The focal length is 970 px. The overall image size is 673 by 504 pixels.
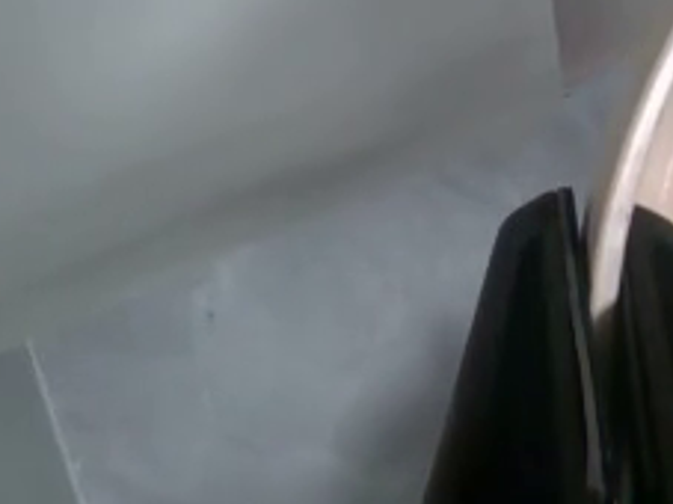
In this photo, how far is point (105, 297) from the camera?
64.7 centimetres

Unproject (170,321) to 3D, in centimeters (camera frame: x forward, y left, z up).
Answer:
(75.3, 11.9, -5.3)

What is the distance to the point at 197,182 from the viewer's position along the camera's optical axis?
1.590 feet

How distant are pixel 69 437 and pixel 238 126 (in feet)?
1.347

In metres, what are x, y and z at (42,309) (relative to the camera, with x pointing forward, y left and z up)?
(0.617, 0.170, -0.035)

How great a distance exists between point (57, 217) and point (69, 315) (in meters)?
0.206

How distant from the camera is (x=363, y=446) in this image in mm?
713

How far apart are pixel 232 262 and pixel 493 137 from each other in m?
0.236

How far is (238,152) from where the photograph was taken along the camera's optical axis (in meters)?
0.469

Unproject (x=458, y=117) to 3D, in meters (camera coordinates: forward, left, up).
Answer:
(0.535, -0.068, 0.074)

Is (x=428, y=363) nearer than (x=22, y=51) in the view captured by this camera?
No

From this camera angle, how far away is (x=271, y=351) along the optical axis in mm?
734

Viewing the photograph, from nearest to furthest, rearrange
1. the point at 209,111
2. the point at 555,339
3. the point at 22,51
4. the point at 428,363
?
the point at 555,339 → the point at 22,51 → the point at 209,111 → the point at 428,363

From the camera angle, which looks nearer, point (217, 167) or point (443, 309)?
point (217, 167)

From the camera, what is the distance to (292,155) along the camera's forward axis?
1.646ft

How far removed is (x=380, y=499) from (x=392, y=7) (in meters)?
0.434

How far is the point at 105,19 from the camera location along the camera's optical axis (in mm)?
306

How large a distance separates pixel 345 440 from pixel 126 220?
0.284 metres

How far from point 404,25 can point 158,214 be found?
0.185 metres

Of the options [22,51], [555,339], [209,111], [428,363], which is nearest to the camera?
[555,339]

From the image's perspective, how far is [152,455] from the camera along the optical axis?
748mm

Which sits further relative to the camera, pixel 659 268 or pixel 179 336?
pixel 179 336

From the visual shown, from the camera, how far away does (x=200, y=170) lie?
0.472 meters
